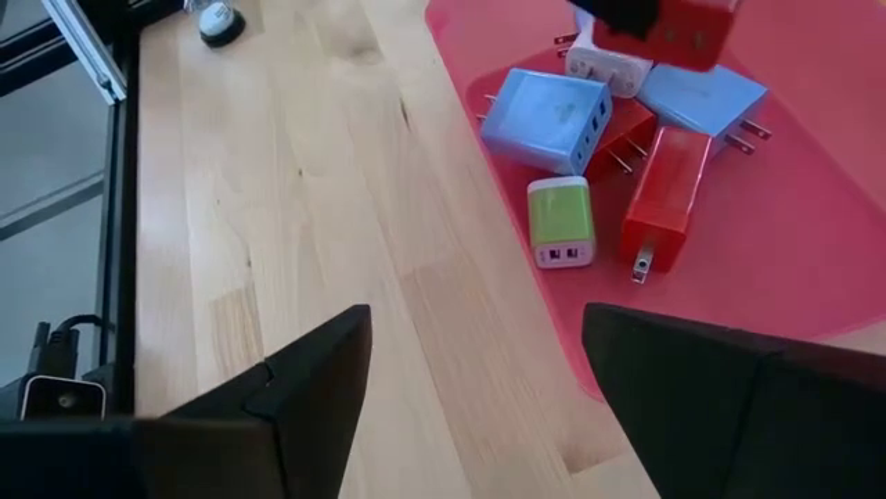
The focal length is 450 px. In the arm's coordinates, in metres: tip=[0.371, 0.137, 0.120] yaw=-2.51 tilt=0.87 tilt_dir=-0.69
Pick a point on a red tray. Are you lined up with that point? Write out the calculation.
Red tray: pixel (777, 275)
Spot straight below the gripper: (538, 404)
Gap right in the image: about 0.122 m
Gap up in the image: about 0.057 m
Image right, in the arm's axes = (cos(yaw), sin(yaw)) = (cos(-2.51), sin(-2.51)) = (-0.807, -0.590)
Image up, in the arm's axes = (-sin(yaw), cos(yaw)) = (0.590, -0.807)
Move = gap right * image right + gap up * image up = 0.122 * (-0.807, -0.590) + 0.057 * (0.590, -0.807) = (-0.065, -0.118) m
New position = tip + move = (0.371, 0.137) + (-0.065, -0.118) = (0.306, 0.019) m
Distance to move = sqrt((-0.065)^2 + (-0.118)^2) = 0.135 m
Lined up (within 0.02 m)? 0.135 >= 0.02, so no
